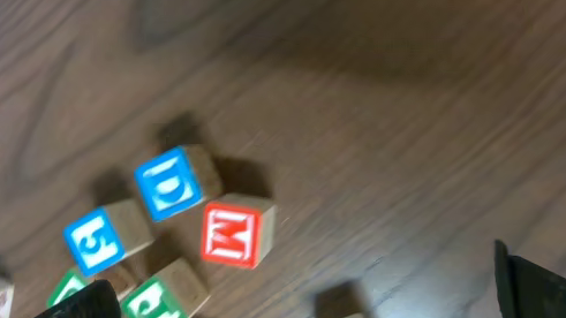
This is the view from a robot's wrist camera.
Before I do anything, I need to know how wide the blue-faced cube at (178, 179) is. A rough figure will do. -> 4 cm.
Need depth of the blue-faced cube at (178, 179) from the camera. A rough figure will do. -> 19 cm.
